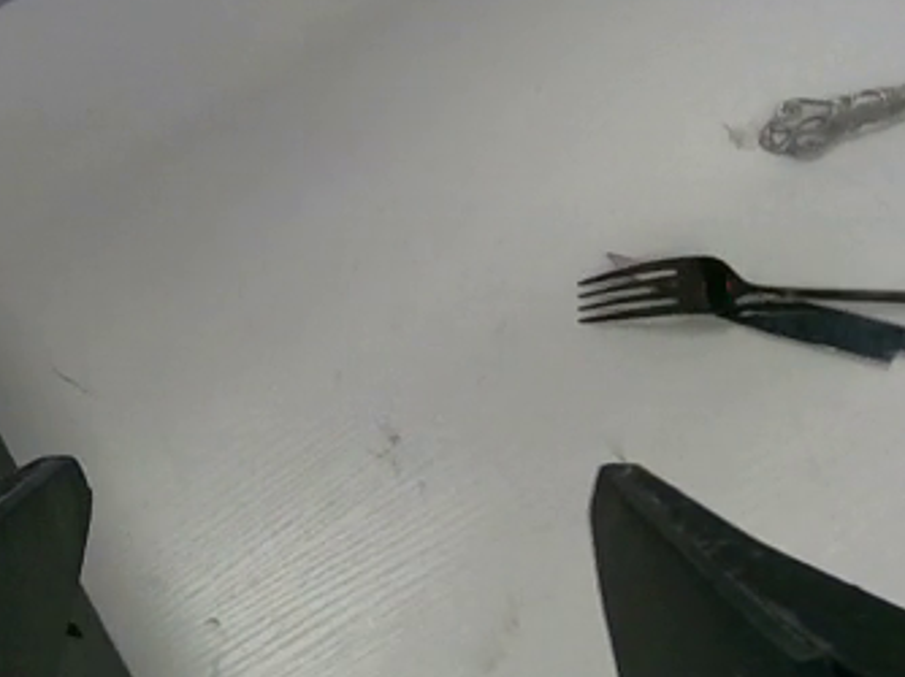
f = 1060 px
1. Suppose the gripper picks items starting from the bottom of the frame and working up. Which of the dark blade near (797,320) or the ornate handle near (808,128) does it pick second?
The ornate handle.
2. Would a line sliding down from the top of the photo reach the ornate handle before the dark blade?
Yes.
3. Which half of the frame is the better place to drop a tool that must not touch the dark blade, right or left?
Left.
4. To look directly at the ornate handle, should a person facing the camera head-on turn right or left?
Left.
